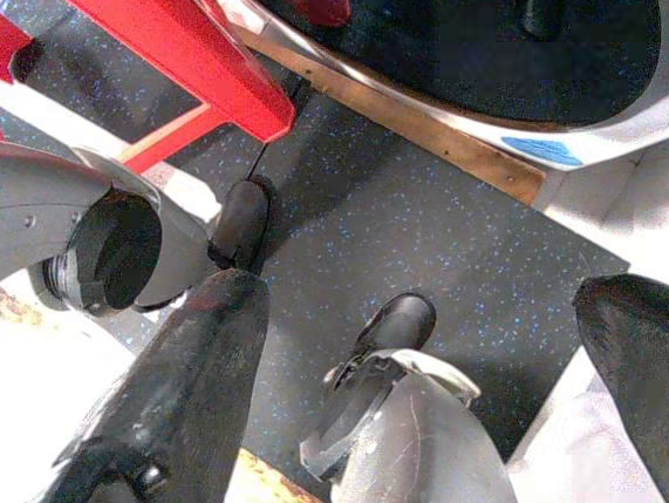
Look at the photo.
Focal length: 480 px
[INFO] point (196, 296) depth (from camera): 8.0 centimetres
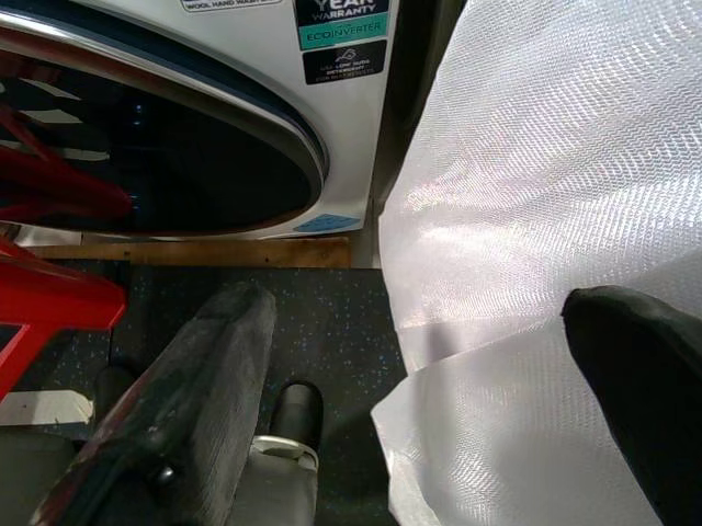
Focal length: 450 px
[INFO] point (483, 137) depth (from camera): 18.3 centimetres
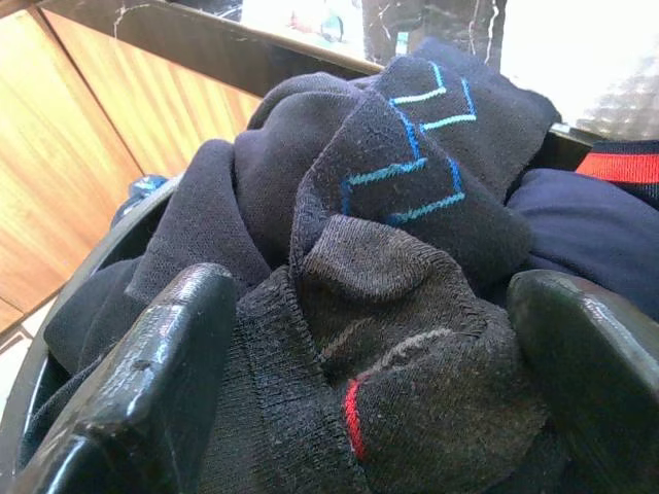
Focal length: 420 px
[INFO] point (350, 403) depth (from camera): 9.1 centimetres
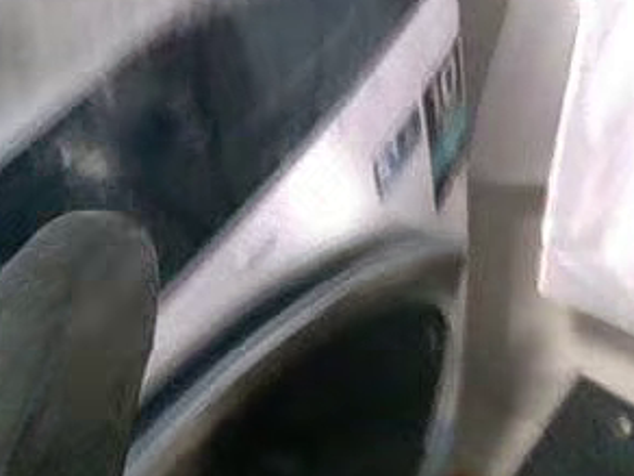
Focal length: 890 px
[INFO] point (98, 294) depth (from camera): 8.2 centimetres
